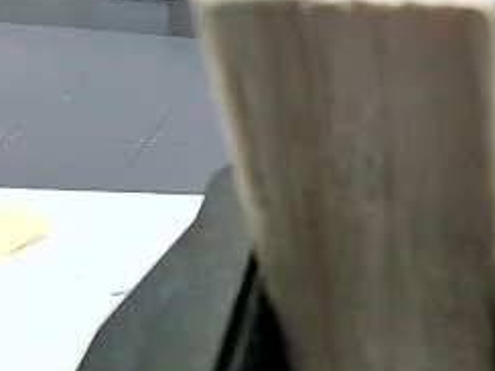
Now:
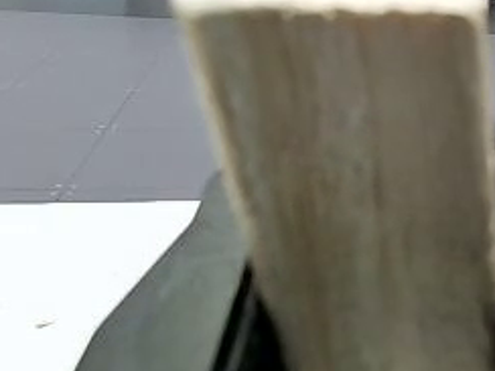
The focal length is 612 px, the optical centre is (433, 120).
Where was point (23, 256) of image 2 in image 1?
[96, 236]
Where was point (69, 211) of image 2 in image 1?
[137, 200]
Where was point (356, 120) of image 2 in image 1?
moved
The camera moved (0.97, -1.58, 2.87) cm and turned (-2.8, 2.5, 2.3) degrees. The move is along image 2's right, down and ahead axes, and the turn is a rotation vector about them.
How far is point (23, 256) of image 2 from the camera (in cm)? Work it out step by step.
Match in image 1: (96, 236)
Lens distortion: small
Without the rotation = (96, 236) rotated by (2.8, -2.5, -2.3) degrees = (68, 222)
Shift in x = 68 - 23 = 45 px
Pixels from centre = 68 - 433 = -365 px
Depth = (focal length * move right - pixels from centre * move ahead) / shift = (612 * 0.97 - (-365) * 2.87) / 45 = (593.64 - (-1047.55)) / 45 = 1641.19 / 45 = 36.5 cm
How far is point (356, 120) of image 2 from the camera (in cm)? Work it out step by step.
Match in image 1: it moved, so can't triangulate
Estimated depth ≈ 5.4 cm
